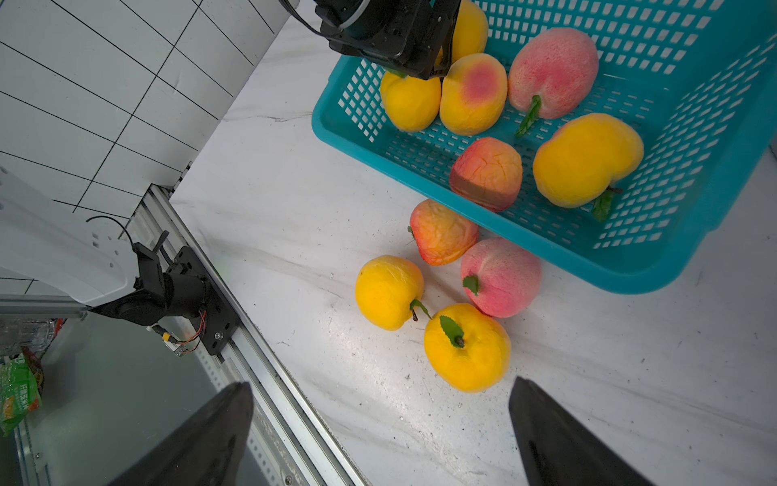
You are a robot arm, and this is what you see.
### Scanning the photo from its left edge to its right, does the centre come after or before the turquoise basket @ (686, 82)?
before

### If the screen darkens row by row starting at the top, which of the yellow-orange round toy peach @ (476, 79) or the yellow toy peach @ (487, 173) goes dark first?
the yellow-orange round toy peach

